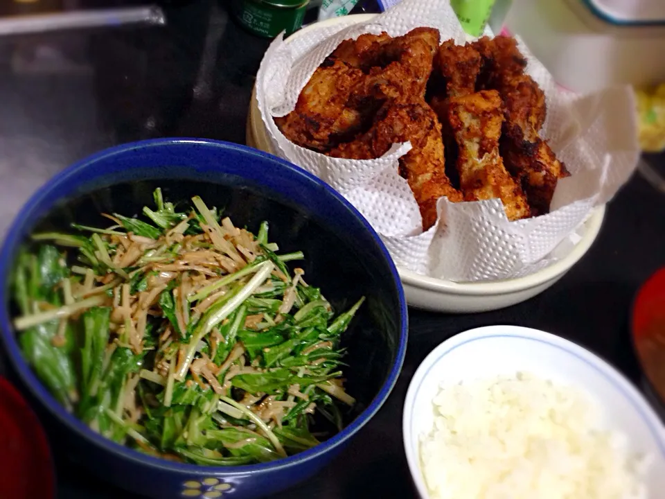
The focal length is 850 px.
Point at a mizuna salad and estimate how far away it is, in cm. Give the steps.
Position in the image: (182, 336)
Edges: (16, 275), (354, 400)
Apparent span = √((354 - 16)² + (400 - 275)²) = 360 px
True span ≈ 15.8 cm
Distance from the camera = focal length · true span / apparent span = 850 · 15.8 / 360 = 37.3 cm
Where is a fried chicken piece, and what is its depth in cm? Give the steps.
Position in the image: (521, 122)
Edges: (497, 37), (548, 211)
Apparent span = √((548 - 497)² + (211 - 37)²) = 181 px
True span ≈ 10.2 cm
Distance from the camera = focal length · true span / apparent span = 850 · 10.2 / 181 = 47.9 cm
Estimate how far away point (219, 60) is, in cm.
54.7
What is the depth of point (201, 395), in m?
0.36
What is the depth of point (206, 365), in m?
0.37
